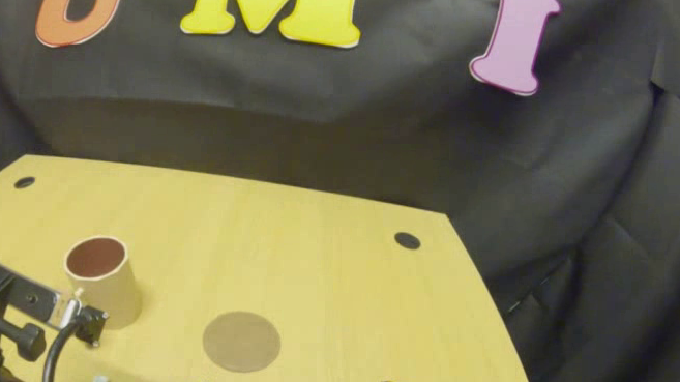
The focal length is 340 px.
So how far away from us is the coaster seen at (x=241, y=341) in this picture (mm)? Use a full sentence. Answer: The estimated depth of the coaster seen at (x=241, y=341) from the camera is 341mm.
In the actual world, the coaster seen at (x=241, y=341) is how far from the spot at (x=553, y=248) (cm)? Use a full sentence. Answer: The Euclidean distance from the coaster seen at (x=241, y=341) to the spot at (x=553, y=248) measures 82.3cm.
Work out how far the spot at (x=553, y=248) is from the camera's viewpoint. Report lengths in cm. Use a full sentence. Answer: Seen from the camera, the spot at (x=553, y=248) lies at a depth of 76.6cm.
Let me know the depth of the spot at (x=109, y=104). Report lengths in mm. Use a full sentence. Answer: The depth of the spot at (x=109, y=104) is 608mm.
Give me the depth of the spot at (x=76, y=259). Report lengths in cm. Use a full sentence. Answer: In camera coordinates, the spot at (x=76, y=259) has a depth of 29.8cm.
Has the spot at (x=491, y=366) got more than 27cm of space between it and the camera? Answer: yes
